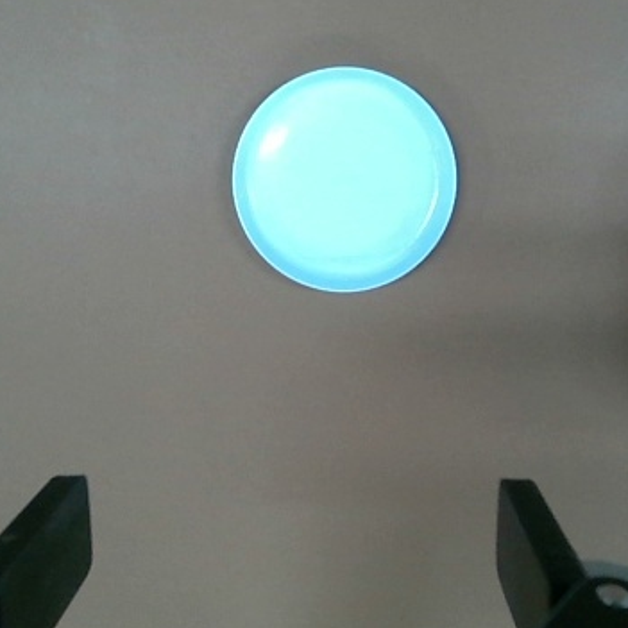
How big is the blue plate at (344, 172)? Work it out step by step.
Physical size ≈ 18.4 cm
Edges: (344, 68), (344, 290)
Apparent size = 290 - 68 = 222 px
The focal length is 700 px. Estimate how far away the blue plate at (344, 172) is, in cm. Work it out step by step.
Depth = focal length * physical size / apparent size = 700 * 18.4 / 222 = 58.0 cm
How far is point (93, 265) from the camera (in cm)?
60.0
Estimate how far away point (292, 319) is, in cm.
60.6
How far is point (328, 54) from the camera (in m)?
0.579
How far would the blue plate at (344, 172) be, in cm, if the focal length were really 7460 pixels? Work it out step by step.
Depth = focal length * physical size / apparent size = 7460 * 18.4 / 222 = 618.3 cm
